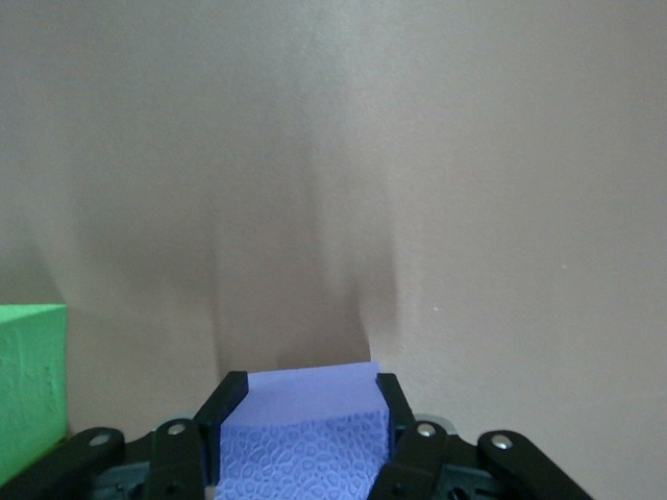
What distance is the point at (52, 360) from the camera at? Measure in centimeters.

Close to 17.8 cm.

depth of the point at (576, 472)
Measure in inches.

It's 8.0 in away.

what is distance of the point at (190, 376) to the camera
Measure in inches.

That's 7.5 in.

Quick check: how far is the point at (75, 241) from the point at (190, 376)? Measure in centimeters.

Just about 8.2 cm.

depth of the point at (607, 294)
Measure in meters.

Somewhere near 0.202 m.

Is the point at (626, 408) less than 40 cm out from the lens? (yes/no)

Yes.

